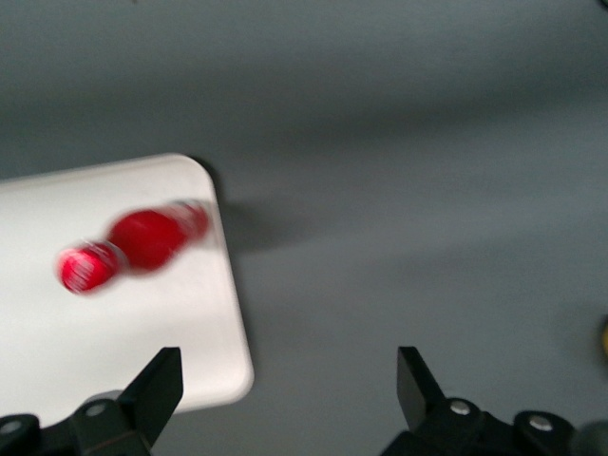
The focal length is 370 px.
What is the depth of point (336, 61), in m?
0.353
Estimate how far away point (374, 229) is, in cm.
38.0
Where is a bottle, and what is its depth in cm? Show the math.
Position in the image: (142, 241)
Edge pixels: (123, 215), (141, 272)
Size in the image = √((141 - 123)² + (272 - 215)²) = 60 px
Real size ≈ 3.9 cm
Distance from the camera = focal length × real size / size in the image = 370 × 3.9 / 60 = 24.1 cm
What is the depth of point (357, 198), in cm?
37.4
